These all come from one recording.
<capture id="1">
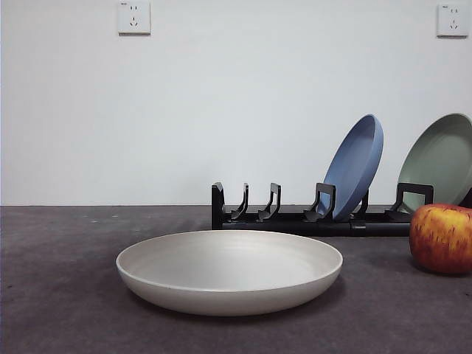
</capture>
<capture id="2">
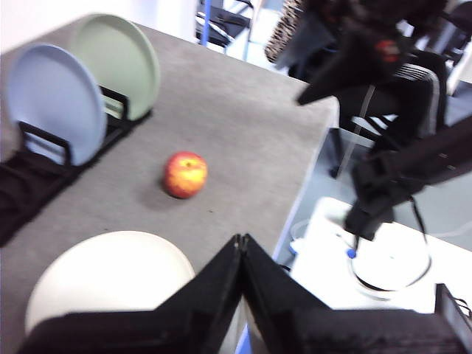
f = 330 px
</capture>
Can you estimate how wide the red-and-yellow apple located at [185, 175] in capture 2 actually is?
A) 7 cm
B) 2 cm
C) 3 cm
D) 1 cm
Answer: A) 7 cm
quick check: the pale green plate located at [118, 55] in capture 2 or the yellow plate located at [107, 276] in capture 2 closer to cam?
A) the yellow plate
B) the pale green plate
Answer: A) the yellow plate
